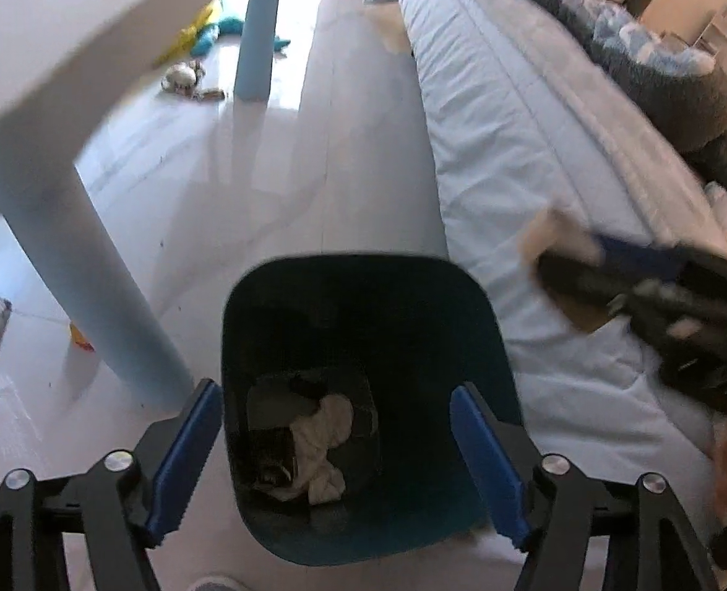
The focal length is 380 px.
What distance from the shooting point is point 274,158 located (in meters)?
0.684

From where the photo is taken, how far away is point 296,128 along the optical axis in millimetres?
737

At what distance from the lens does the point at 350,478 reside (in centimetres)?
46.4

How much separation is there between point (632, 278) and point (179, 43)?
1.026m

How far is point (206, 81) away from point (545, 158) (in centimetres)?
77.1

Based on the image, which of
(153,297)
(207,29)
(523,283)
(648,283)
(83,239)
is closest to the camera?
(648,283)

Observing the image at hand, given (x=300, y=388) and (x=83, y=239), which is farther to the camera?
(x=300, y=388)

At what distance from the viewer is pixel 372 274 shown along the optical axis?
0.316 meters

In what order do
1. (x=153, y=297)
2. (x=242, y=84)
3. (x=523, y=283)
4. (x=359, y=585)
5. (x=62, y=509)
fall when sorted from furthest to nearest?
(x=242, y=84)
(x=153, y=297)
(x=359, y=585)
(x=523, y=283)
(x=62, y=509)

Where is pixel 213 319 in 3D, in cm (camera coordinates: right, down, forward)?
(-21.5, 3.5, 51.6)

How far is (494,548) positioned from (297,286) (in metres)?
0.254

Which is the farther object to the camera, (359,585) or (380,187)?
(380,187)

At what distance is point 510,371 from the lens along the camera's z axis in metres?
0.286

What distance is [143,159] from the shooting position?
595mm

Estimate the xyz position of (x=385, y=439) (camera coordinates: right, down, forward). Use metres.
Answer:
(0.033, 0.200, 0.502)

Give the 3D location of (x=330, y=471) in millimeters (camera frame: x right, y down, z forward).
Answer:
(-38, 221, 442)

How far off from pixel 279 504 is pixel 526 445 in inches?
15.96

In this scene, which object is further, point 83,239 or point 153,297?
point 153,297

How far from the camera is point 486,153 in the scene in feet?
1.277

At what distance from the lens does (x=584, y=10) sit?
35.6cm

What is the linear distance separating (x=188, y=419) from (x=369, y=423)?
44.6cm

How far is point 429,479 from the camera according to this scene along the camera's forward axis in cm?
38.7

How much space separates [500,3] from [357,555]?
0.669 meters
